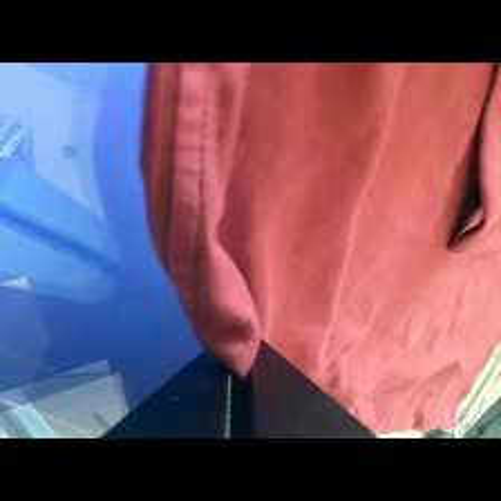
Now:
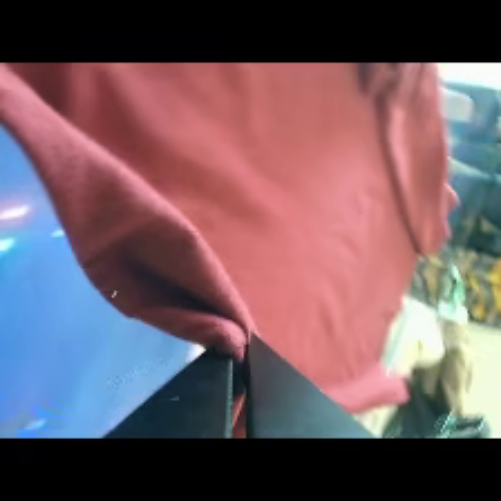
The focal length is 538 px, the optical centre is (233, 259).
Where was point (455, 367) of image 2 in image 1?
out of view
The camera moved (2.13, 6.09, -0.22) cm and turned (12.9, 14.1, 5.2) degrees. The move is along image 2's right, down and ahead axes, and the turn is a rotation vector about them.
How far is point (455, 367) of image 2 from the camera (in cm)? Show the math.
Match in image 1: out of view, so can't triangulate
Depth ~ 76.1 cm
